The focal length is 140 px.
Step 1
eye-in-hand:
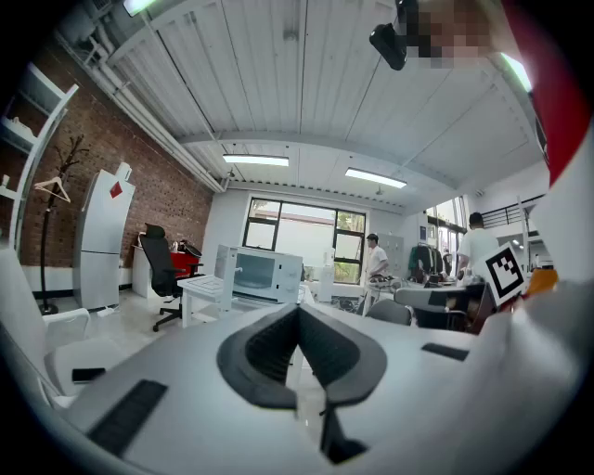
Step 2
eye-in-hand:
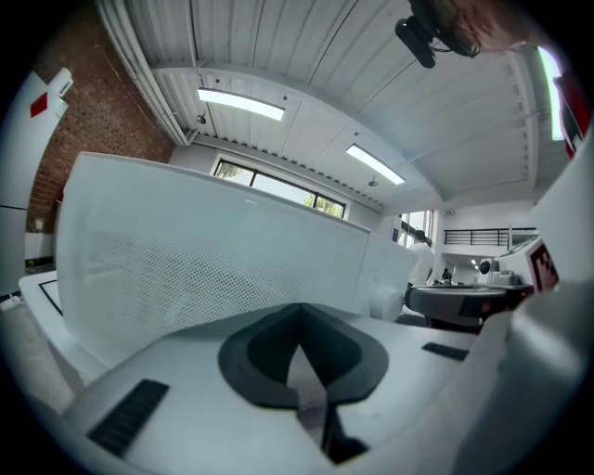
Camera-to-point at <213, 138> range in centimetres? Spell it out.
Two hundred thirty-one centimetres
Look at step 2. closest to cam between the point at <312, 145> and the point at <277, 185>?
The point at <312, 145>
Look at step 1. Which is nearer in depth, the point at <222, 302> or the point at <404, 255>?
The point at <222, 302>
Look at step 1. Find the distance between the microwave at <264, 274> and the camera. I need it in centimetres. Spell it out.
Sixty-seven centimetres
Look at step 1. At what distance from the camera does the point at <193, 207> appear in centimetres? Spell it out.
Two hundred seventy-seven centimetres
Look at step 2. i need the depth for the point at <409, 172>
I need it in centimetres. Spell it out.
Two hundred four centimetres
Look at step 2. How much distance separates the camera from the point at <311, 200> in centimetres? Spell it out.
Three hundred forty centimetres
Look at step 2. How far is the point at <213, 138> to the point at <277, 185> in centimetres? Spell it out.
One hundred seventy-five centimetres
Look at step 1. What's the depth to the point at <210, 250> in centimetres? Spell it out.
Three hundred twenty-seven centimetres
